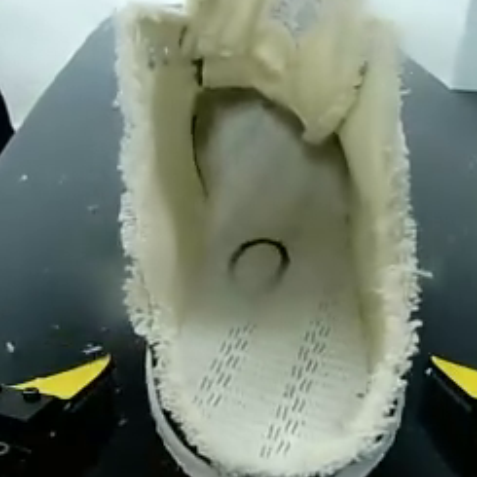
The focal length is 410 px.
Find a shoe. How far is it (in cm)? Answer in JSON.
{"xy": [265, 207], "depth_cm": 18.3}
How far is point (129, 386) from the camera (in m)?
0.129
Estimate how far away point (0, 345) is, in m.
0.135
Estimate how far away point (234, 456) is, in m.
0.072
